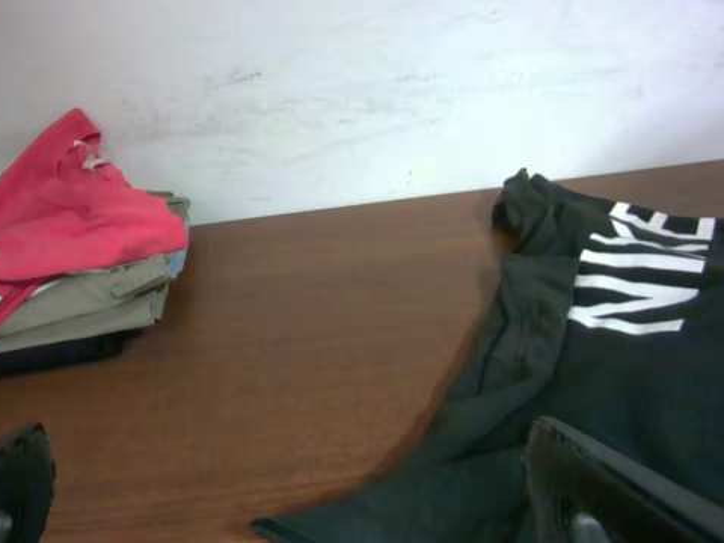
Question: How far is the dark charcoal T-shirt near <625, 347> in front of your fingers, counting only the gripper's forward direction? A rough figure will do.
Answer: 21 cm.

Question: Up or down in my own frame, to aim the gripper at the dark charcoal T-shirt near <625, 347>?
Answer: Down.

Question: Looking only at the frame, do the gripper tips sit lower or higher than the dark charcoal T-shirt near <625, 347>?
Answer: Lower.

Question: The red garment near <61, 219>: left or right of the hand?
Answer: Left.

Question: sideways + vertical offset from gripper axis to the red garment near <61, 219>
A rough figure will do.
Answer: 21 cm left; 8 cm down.

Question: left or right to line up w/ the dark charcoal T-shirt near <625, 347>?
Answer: Right.

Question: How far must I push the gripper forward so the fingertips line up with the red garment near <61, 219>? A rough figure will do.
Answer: 35 cm.

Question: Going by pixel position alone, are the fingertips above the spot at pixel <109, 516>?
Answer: Yes.

